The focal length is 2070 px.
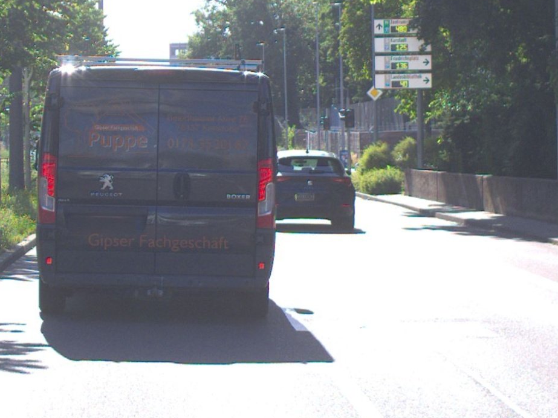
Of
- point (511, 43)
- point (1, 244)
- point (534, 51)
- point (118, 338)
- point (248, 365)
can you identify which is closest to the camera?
point (248, 365)

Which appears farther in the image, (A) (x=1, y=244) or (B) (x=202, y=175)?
(A) (x=1, y=244)

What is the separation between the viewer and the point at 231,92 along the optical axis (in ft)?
55.0

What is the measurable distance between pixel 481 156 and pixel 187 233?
41.3 meters

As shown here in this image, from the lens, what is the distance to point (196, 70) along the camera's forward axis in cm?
1922

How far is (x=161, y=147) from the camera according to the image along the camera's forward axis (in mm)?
16782

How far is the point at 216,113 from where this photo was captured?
55.3 feet

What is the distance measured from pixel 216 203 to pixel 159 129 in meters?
0.76

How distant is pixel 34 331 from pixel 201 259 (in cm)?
149

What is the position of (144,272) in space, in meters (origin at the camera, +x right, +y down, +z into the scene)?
(-1.09, 0.51, 16.85)

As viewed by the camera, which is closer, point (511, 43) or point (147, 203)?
point (147, 203)

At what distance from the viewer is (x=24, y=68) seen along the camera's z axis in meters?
42.2

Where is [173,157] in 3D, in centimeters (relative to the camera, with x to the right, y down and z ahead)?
(-86, -42, 1679)

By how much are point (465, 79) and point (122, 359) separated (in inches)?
2126

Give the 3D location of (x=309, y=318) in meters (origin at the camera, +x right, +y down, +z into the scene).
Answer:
(0.27, 0.96, 18.38)

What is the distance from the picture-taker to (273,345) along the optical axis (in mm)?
15704

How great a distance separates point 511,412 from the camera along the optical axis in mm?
12232

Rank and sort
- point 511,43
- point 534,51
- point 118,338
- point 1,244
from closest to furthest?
point 118,338 → point 1,244 → point 511,43 → point 534,51

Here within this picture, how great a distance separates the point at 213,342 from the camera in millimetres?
15951

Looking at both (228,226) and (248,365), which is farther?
(228,226)

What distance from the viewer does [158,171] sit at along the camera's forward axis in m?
16.8

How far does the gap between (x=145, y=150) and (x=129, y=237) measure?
71cm

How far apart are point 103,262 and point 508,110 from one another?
37.1 metres
